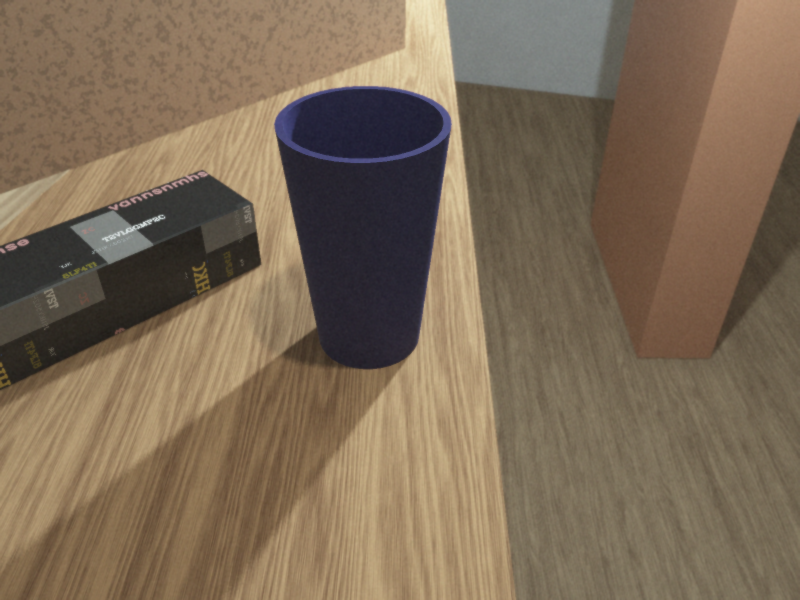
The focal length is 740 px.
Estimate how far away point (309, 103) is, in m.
0.287
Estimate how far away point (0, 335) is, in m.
0.295
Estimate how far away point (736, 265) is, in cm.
152.4
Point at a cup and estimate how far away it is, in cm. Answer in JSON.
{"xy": [365, 213], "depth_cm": 26.0}
